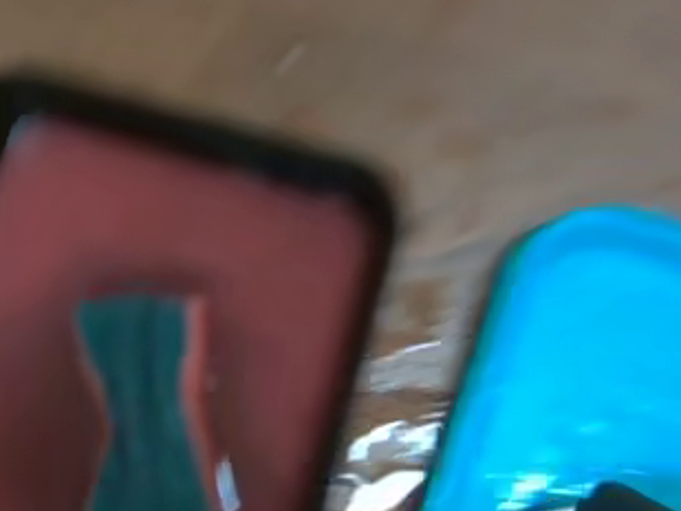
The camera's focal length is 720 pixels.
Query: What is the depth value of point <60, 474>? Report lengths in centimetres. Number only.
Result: 27.6
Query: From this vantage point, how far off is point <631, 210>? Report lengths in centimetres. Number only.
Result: 32.5
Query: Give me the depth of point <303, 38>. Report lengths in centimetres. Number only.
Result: 34.6
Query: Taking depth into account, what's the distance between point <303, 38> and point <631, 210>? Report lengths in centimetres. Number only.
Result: 16.6
